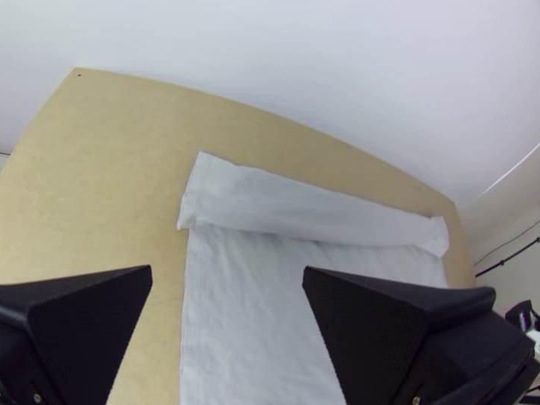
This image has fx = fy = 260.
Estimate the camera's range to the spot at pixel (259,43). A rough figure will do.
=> Around 16 inches
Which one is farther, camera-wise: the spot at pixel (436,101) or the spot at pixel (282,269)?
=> The spot at pixel (436,101)
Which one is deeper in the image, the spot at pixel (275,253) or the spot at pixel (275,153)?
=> The spot at pixel (275,153)
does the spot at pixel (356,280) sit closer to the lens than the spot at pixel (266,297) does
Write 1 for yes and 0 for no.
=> 1
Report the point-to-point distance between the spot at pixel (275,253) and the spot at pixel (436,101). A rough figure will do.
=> Around 21 inches
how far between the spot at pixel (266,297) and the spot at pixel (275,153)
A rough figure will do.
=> Around 10 inches
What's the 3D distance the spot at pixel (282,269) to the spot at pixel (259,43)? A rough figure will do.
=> Around 15 inches
